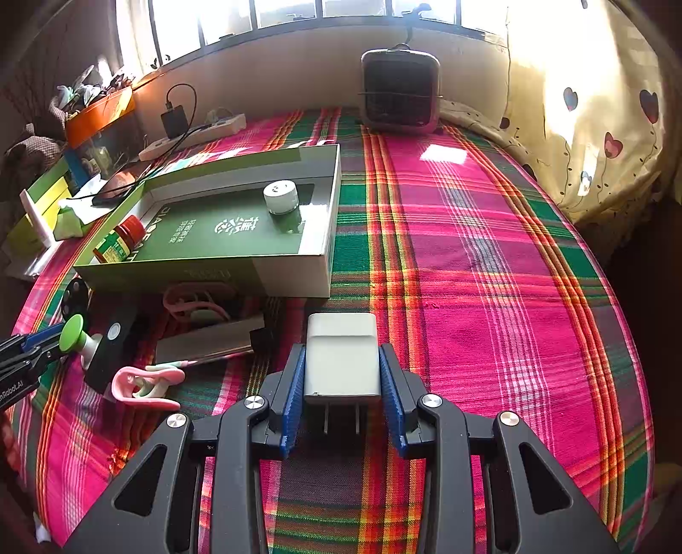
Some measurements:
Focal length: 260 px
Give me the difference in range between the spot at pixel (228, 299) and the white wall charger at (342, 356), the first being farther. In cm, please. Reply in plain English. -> The depth offset of the spot at pixel (228, 299) relative to the white wall charger at (342, 356) is 4.5 centimetres.
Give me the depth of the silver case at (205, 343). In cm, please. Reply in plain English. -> The silver case at (205, 343) is at a depth of 12.9 centimetres.
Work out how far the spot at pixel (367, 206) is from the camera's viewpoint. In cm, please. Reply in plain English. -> The spot at pixel (367, 206) lies at roughly 21.1 centimetres from the camera.
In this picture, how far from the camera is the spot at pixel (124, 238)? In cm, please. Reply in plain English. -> The spot at pixel (124, 238) lies at roughly 18.2 centimetres from the camera.
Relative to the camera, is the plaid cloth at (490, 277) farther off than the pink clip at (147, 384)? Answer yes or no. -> yes
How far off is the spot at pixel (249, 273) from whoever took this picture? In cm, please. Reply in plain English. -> The distance between the camera and the spot at pixel (249, 273) comes out to 13.9 centimetres.
